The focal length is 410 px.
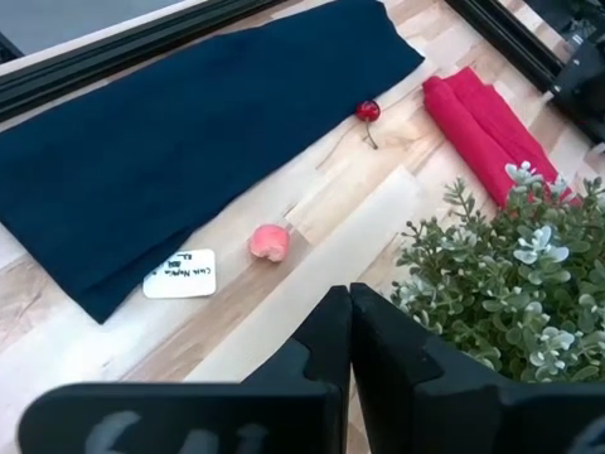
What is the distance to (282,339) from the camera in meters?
0.30

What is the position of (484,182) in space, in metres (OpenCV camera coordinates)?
(0.205, -0.050, 0.455)

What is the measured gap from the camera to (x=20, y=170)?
282mm

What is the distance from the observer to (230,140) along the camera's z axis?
1.173 feet

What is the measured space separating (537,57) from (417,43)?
0.23 m

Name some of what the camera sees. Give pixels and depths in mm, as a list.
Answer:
- cherry (368, 111): 428 mm
- white label (180, 274): 295 mm
- navy cloth (173, 140): 337 mm

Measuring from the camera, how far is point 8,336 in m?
0.24

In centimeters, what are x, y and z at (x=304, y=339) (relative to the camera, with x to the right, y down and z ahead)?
(0.0, 2.0, 7.3)

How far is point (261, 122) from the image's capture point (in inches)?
14.90

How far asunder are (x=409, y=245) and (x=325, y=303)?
30.6 centimetres

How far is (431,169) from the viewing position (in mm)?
443

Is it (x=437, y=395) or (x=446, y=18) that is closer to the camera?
(x=437, y=395)

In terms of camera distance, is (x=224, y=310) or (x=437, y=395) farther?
(x=224, y=310)

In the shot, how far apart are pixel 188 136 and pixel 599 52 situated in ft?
2.29

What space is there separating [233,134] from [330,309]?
300mm

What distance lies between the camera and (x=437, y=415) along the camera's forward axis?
0.05 m

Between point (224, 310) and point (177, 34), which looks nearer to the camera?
point (224, 310)

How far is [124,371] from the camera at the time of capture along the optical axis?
25.6 centimetres
